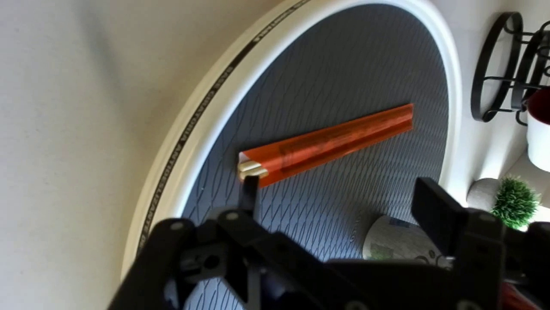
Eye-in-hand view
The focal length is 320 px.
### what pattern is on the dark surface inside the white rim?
thin wavy lines

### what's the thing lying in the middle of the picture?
It's a pair of chopsticks in a paper sleeve.

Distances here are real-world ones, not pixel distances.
### Please determine how far apart the point at (352,227) and the point at (245,101) are.
Approximately 20.4 centimetres.

### What distance is the small green plant located at (516,202) from the camera at?
About 64.4 centimetres.

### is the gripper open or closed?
open

### Looking at this photo, what's the depth of the point at (352,227)?
It's roughly 32.9 centimetres from the lens.

### Compute the norm of the vector from the point at (497,256) to the small green plant located at (516,202).
Somewhere around 70.1 centimetres.

